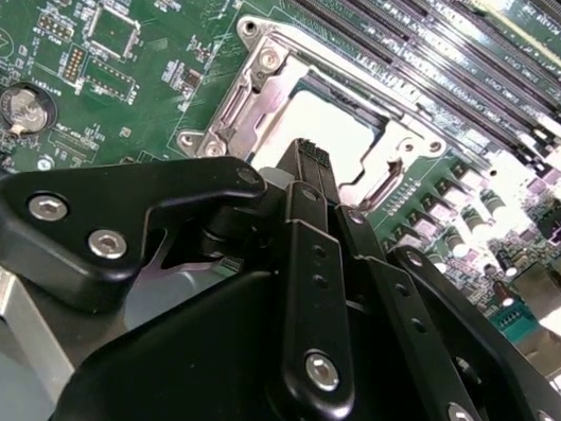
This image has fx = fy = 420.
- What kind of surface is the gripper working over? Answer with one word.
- Motherboard
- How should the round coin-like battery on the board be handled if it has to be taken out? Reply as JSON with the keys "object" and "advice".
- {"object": "coin-cell battery", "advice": "Make sure the power is off, release it gently from its holder, and avoid bending the holder or scratching the board."}
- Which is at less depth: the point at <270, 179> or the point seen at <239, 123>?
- The point at <270, 179> is closest.
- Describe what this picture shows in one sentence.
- A black robotic gripper with metal screws reaches over a green computer motherboard, close to a metal-framed processor socket.
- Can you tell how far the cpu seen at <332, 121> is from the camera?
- I'd say 6.7 in.
